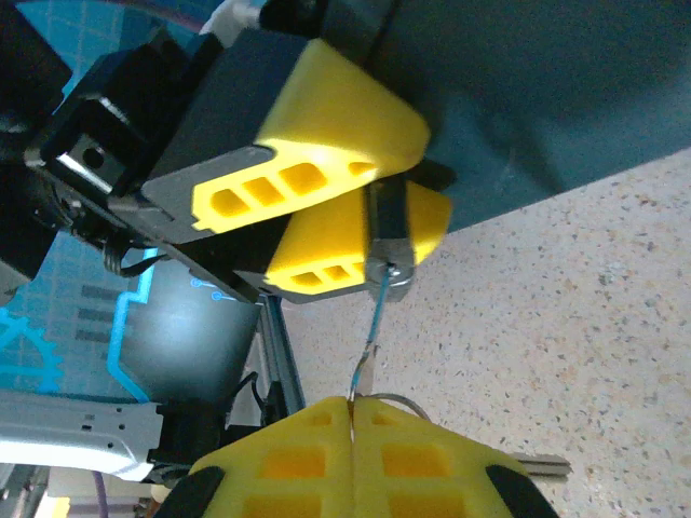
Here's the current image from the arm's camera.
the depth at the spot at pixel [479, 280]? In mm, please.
249 millimetres

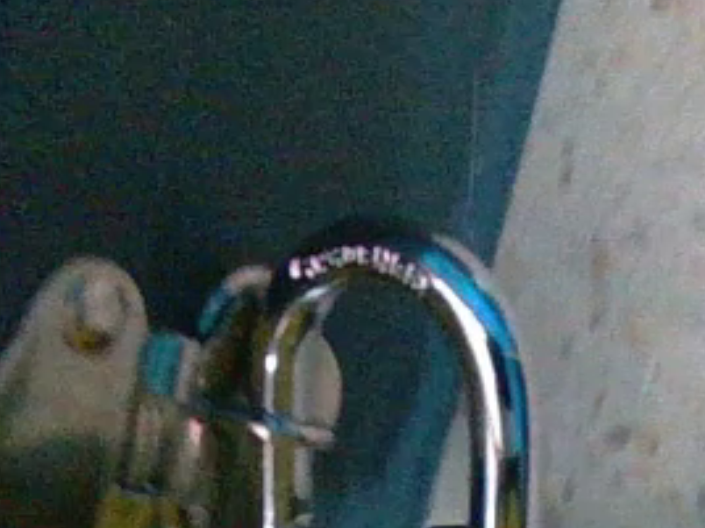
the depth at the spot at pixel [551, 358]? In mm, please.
114 millimetres

